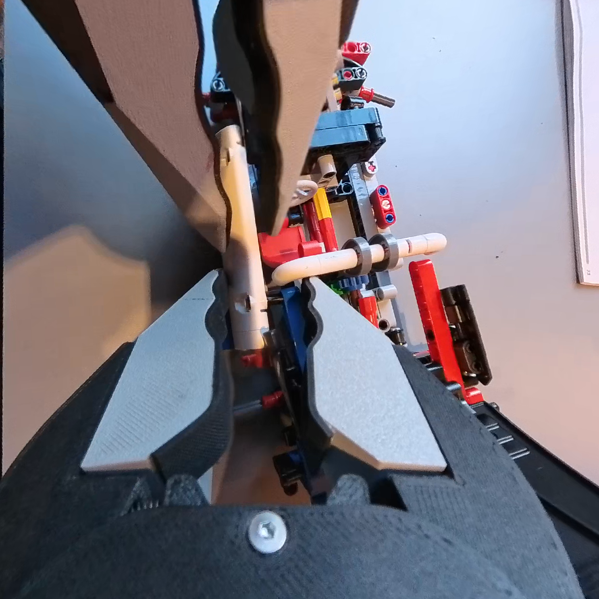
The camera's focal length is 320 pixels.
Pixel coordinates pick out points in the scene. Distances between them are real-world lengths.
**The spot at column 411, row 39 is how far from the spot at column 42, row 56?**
around 22.8 centimetres

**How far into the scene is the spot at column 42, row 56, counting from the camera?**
around 16.8 centimetres

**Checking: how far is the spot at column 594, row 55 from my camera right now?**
around 26.8 centimetres

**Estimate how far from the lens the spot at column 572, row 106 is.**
around 26.1 centimetres

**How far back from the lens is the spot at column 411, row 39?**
around 23.4 centimetres

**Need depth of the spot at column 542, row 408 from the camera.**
around 22.4 centimetres

